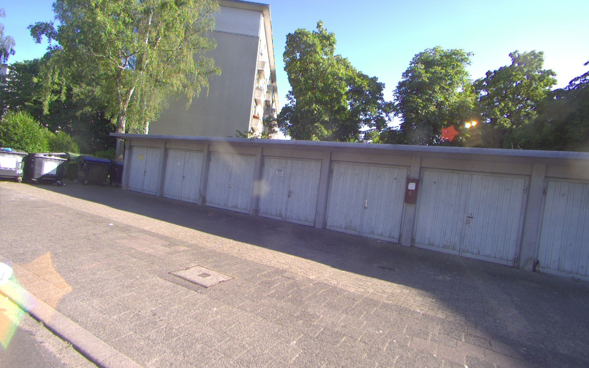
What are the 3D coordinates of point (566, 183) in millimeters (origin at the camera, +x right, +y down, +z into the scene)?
(6498, -196, 7266)

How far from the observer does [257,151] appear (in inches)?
458

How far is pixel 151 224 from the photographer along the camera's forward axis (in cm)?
768

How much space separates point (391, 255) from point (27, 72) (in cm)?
6230

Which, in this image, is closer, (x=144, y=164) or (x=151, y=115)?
(x=144, y=164)

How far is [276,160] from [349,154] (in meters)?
2.91

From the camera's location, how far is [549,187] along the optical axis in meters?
7.43

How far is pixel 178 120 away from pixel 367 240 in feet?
77.5

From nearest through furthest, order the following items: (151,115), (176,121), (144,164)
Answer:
(144,164), (151,115), (176,121)

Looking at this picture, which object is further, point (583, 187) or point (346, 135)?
point (346, 135)

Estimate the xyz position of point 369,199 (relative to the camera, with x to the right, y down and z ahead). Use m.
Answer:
(2.33, 0.23, 9.58)

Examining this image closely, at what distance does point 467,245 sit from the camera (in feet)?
26.9

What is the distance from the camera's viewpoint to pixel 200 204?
42.7 feet

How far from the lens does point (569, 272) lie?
281 inches

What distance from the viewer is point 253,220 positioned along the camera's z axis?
419 inches

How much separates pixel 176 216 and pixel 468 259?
28.4 feet

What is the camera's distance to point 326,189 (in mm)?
10171

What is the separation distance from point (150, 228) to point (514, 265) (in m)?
9.03

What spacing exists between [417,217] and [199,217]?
6.90m

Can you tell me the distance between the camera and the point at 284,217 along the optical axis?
437 inches

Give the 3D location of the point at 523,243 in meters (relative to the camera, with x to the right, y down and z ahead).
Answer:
(5.69, 1.23, 7.56)

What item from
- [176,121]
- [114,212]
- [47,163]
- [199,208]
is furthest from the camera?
[176,121]
